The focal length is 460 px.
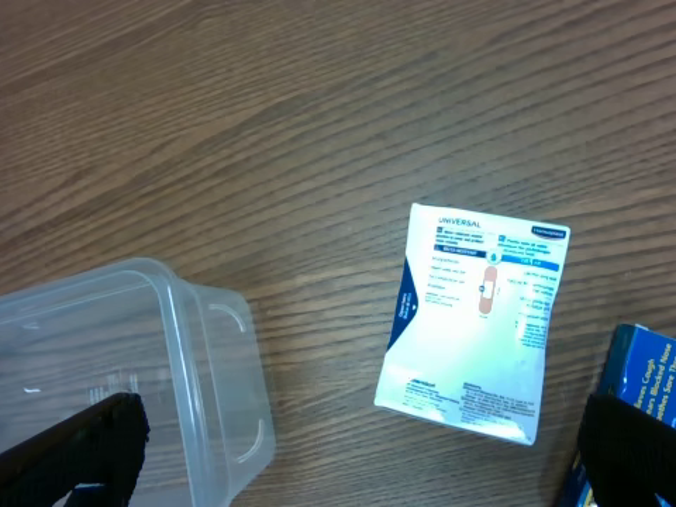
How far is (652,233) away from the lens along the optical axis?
0.241 m

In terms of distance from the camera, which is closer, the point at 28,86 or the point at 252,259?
the point at 252,259

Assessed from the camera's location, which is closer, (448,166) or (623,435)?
(623,435)

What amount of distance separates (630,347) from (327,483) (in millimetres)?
183

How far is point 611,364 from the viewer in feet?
0.741

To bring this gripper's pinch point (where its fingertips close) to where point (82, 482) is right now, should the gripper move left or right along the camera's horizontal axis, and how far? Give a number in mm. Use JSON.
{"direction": "left", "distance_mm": 47}

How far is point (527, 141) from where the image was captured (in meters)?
0.265

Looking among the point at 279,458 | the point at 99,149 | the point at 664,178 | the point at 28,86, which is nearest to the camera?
the point at 664,178

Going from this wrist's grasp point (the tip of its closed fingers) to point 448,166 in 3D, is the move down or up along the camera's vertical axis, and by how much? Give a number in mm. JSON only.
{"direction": "up", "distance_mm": 87}

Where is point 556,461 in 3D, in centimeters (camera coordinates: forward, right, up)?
(24.1, 11.8, -11.2)

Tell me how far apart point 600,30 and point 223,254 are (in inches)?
10.67

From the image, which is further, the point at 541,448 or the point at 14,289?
the point at 14,289

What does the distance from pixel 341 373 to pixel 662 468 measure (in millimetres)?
220

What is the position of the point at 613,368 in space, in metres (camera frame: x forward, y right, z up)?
(0.223, 0.138, -0.058)

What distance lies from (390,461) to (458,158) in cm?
18.4

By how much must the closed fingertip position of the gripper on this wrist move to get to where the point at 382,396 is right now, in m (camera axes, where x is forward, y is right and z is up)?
(0.140, 0.019, -0.039)

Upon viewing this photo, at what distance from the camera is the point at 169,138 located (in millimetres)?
331

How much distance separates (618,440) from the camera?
0.078 m

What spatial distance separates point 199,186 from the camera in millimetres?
320

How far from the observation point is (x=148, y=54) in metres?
0.345

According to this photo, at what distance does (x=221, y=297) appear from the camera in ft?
0.922

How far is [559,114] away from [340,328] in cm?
18.3

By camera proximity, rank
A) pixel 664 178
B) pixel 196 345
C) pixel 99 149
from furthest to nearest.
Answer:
pixel 99 149 → pixel 664 178 → pixel 196 345

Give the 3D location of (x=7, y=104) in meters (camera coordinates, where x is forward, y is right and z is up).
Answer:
(0.375, -0.266, 0.120)

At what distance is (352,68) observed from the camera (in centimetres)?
30.0

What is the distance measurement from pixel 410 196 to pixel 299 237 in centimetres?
7.5

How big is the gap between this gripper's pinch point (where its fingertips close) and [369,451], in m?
0.192
